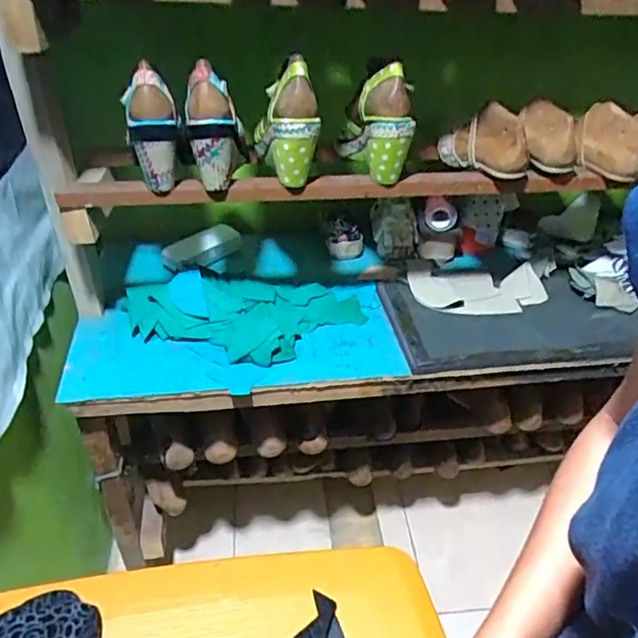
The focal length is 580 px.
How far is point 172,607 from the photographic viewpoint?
0.487 meters

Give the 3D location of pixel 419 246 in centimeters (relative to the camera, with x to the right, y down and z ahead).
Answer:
(19.2, -13.8, 111.8)

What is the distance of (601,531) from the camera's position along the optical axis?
0.866 ft

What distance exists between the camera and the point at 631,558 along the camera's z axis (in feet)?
0.778

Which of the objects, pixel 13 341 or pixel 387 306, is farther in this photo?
pixel 387 306

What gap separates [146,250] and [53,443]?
14.01 inches

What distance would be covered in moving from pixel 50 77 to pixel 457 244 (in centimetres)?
74.9

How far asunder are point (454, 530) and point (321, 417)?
56.9cm

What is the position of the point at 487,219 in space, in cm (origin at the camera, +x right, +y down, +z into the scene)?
(32.3, -19.0, 111.7)

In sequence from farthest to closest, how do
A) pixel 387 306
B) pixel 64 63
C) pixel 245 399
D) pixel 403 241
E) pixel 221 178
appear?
1. pixel 403 241
2. pixel 387 306
3. pixel 245 399
4. pixel 221 178
5. pixel 64 63

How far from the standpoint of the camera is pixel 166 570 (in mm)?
509

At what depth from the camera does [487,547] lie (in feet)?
4.426

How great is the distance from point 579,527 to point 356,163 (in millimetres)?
707

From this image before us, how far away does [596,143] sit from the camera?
2.973ft

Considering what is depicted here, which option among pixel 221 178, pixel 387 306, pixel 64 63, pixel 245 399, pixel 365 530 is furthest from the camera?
pixel 365 530

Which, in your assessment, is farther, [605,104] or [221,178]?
[605,104]

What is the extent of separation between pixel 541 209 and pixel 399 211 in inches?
12.38

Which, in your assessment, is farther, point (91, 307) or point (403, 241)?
point (403, 241)

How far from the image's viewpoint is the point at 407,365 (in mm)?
881

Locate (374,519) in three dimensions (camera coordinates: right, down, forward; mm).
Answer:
(128, 463, 1348)

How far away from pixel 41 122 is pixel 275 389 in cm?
46.1

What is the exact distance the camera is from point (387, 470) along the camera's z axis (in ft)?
3.928

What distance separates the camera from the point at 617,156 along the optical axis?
0.867 meters
